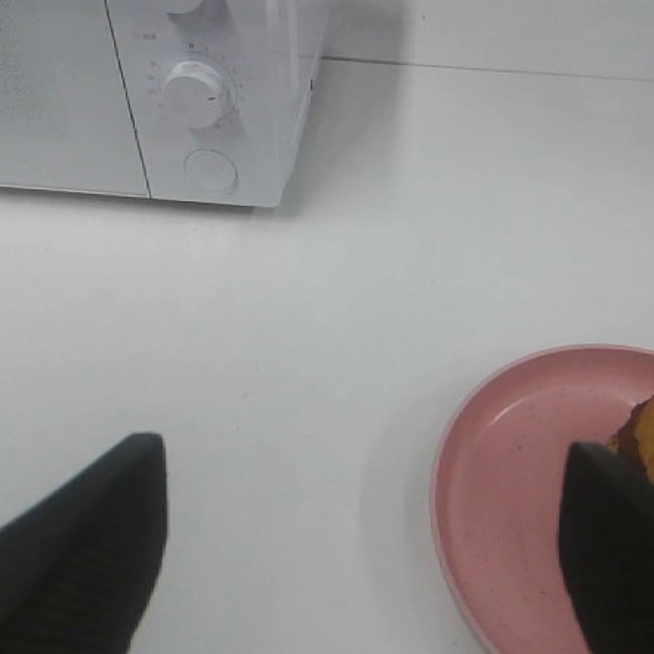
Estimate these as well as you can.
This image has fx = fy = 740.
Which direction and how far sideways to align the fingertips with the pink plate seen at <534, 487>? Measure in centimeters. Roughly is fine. 9 cm to the right
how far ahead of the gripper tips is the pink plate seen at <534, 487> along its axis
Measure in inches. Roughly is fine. 9 in
